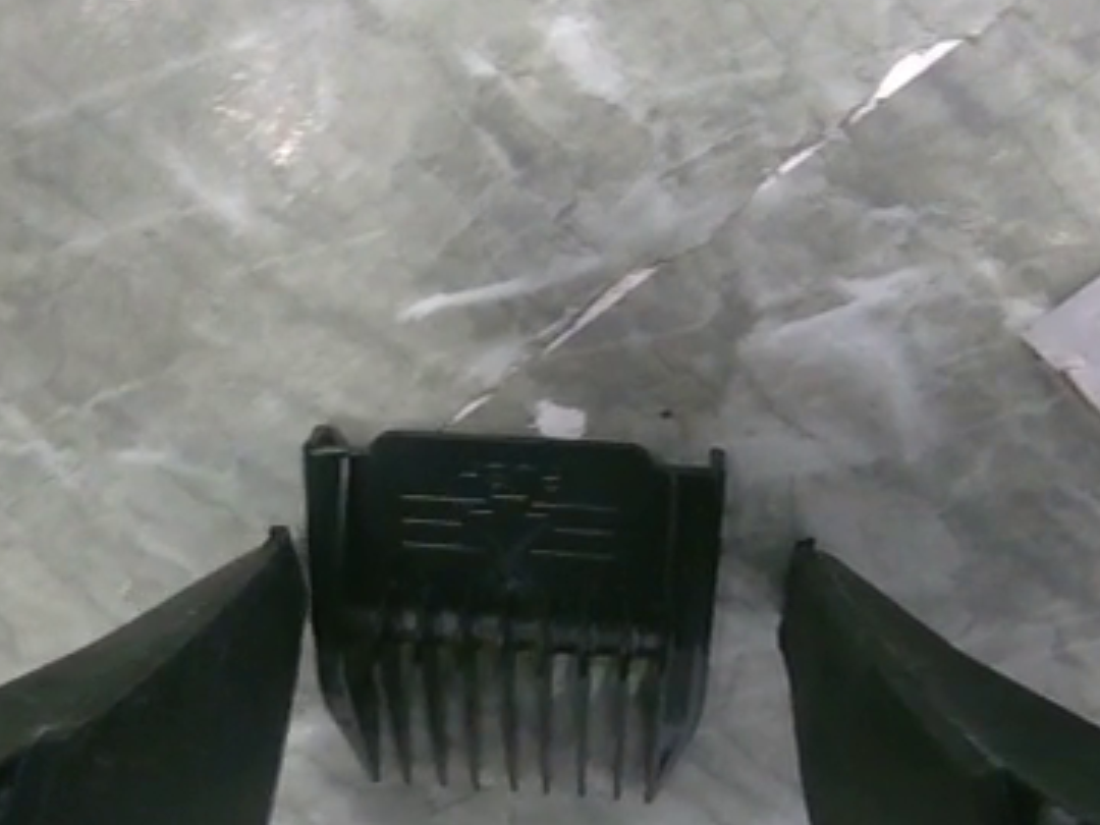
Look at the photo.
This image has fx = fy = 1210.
* **the small black comb guard at (517, 600) grip opening:** 4.9 cm
* **camera range to the small black comb guard at (517, 600):** 14.5 cm
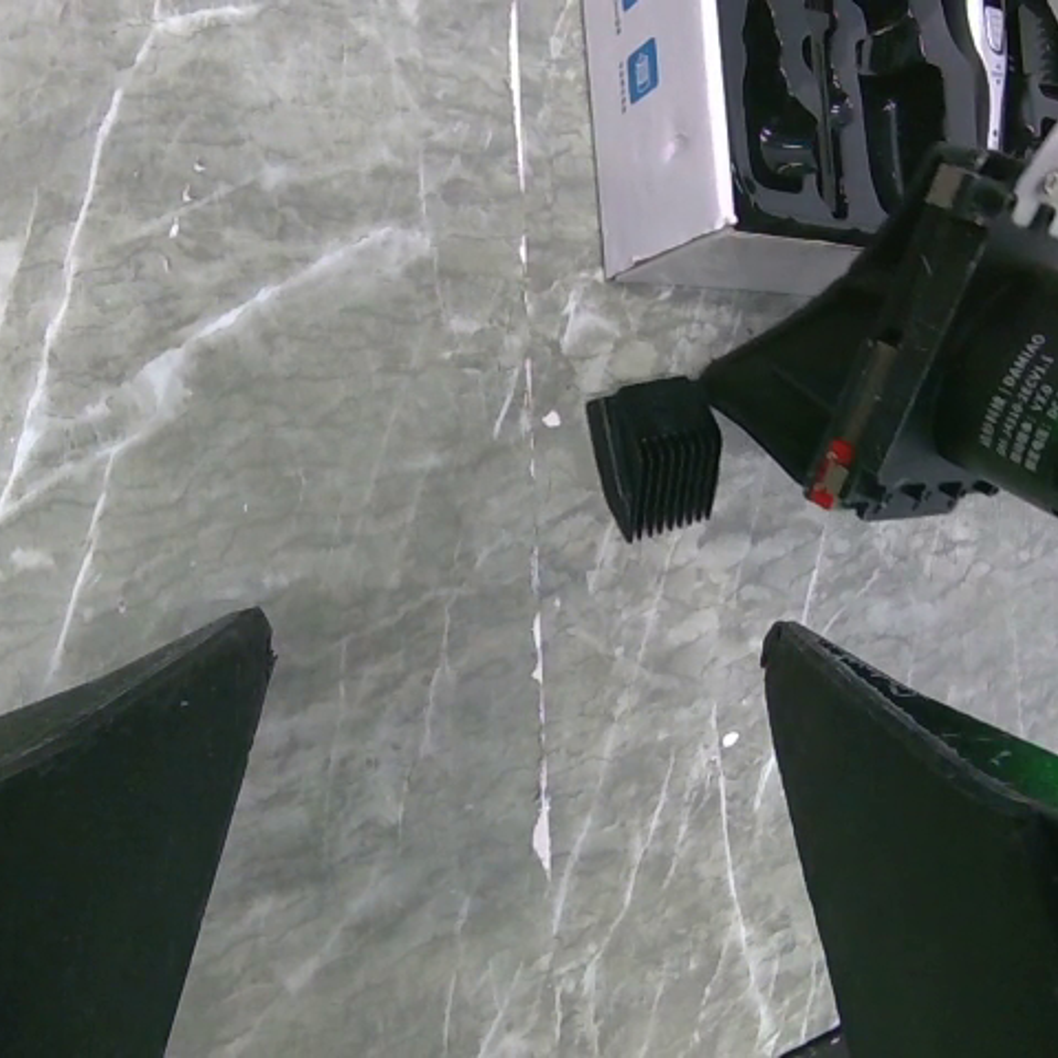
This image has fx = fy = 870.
* **the guard at (653, 457) grip opening:** 4.6 cm
* **camera range to the guard at (653, 457):** 29.2 cm
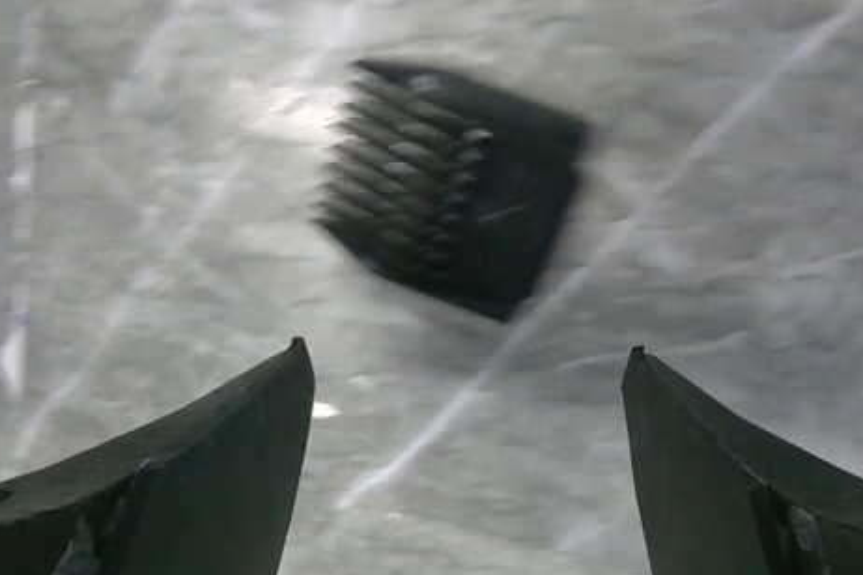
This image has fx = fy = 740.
* **the toothed comb guard at (451, 187) grip opening:** 5.4 cm
* **camera range to the toothed comb guard at (451, 187):** 15.8 cm
